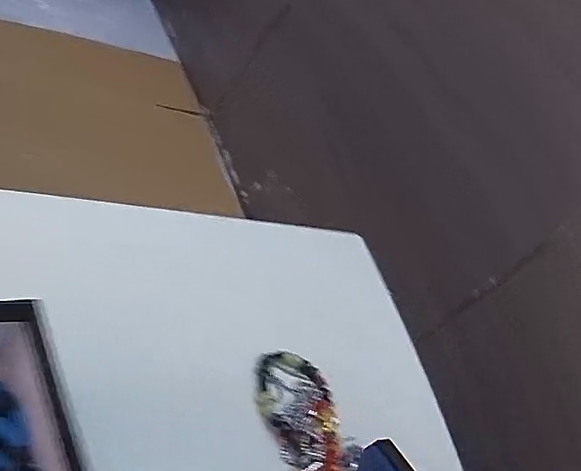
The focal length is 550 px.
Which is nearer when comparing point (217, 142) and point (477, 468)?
point (477, 468)

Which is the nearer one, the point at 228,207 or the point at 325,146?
the point at 325,146

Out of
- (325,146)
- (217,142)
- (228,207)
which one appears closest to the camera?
(325,146)

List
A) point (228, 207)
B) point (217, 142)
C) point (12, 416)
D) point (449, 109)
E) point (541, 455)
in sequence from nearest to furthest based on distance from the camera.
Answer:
point (12, 416) < point (541, 455) < point (449, 109) < point (228, 207) < point (217, 142)

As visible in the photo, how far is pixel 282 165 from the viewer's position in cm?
113.4

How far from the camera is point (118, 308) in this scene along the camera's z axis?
289 mm

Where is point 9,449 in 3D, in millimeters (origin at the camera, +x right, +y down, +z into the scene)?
(-109, 85, 186)

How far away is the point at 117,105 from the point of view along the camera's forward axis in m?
1.185

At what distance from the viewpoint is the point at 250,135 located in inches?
48.00

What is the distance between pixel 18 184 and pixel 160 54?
740mm

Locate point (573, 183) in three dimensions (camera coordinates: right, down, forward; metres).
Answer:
(0.398, -0.080, 0.692)

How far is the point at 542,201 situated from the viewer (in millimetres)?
724

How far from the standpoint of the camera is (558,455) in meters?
0.645

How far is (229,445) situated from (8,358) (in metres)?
0.131

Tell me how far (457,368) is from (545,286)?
0.183m

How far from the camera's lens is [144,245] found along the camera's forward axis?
1.088 ft

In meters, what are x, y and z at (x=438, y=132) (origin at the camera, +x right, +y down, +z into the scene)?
(0.246, -0.166, 0.867)

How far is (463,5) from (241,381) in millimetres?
779

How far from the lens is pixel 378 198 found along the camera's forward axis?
94.3 centimetres

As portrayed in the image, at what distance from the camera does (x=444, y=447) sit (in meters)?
0.393

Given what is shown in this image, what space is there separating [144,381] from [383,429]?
17.9 cm

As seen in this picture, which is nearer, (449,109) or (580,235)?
(580,235)

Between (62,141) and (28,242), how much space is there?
80.7 centimetres
